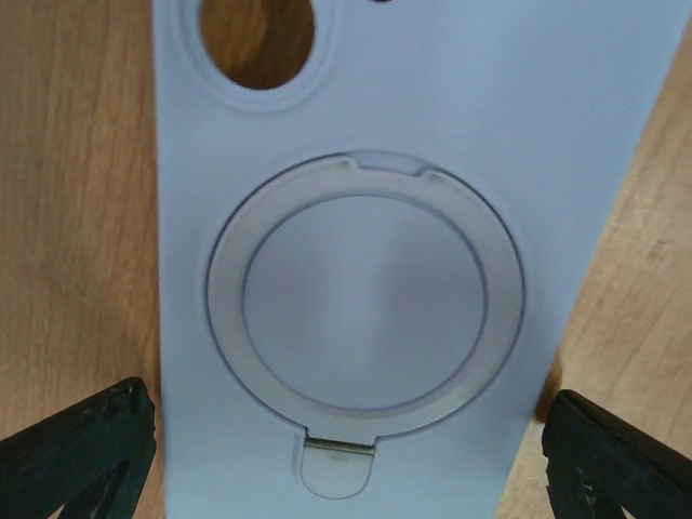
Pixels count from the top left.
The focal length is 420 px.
Q1. Distance from the spot at pixel <347, 408> to the spot at pixel <638, 147> (inches)?
A1. 3.1 inches

Q2. How far into the scene is the spot at pixel <558, 465>, counting from the camera (inches)?
A2. 3.5 inches

Q3. What's the camera's distance to the spot at pixel <18, 142> (inches)?
A3. 3.1 inches

